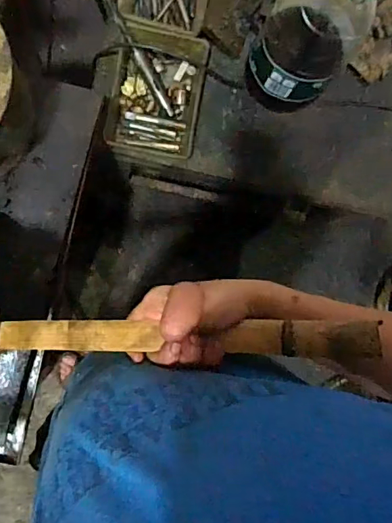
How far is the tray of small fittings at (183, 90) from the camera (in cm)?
97.2
